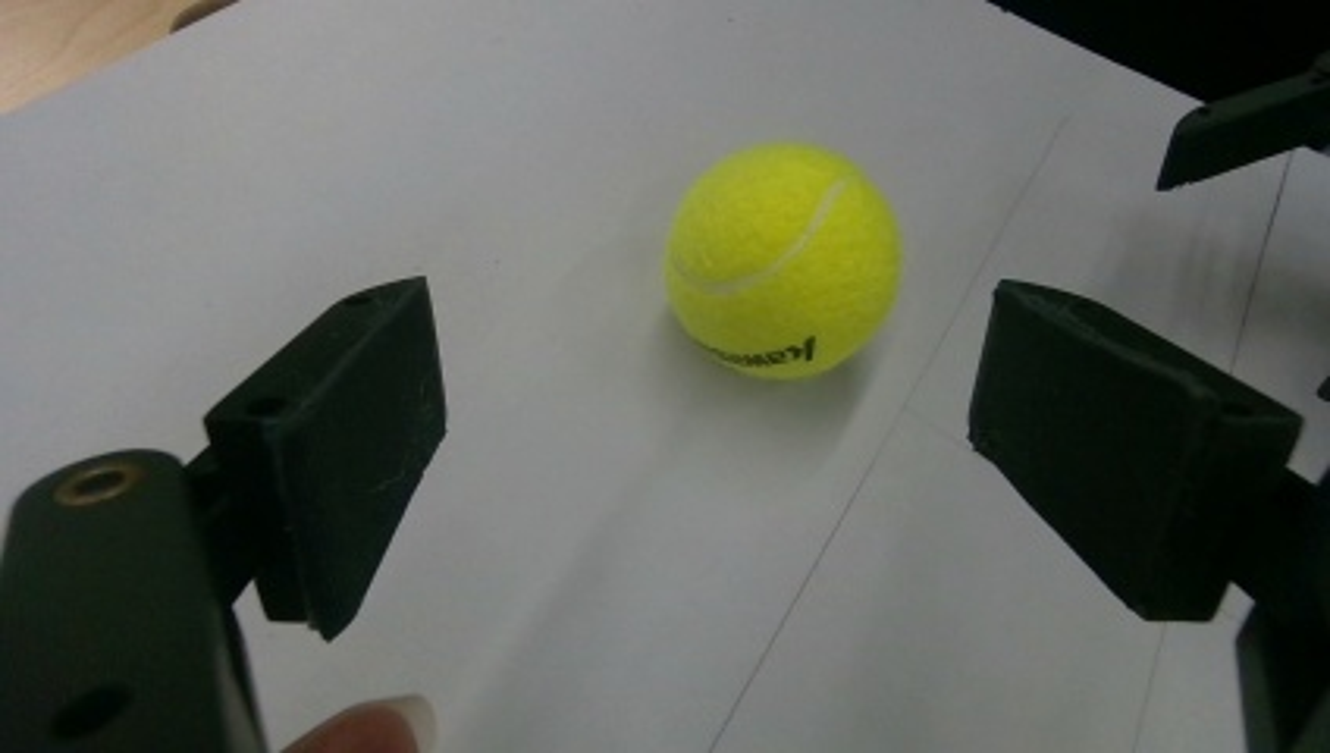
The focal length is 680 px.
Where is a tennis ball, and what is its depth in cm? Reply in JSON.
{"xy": [782, 252], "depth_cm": 16.8}
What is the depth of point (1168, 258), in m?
0.273
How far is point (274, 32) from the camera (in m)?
0.263
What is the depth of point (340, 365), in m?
0.076
